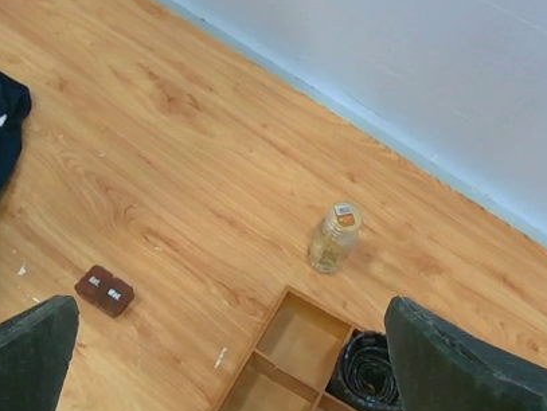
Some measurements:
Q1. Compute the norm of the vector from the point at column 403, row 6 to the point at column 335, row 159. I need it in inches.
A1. Roughly 8.5 in.

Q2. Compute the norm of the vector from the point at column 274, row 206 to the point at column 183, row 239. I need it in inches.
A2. Roughly 5.2 in.

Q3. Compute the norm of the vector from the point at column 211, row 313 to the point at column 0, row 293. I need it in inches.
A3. Roughly 9.5 in.

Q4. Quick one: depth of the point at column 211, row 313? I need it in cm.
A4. 60.1 cm, roughly.

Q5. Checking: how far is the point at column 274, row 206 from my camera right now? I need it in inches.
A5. I'd say 27.6 in.

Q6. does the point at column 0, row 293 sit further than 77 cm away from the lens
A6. No

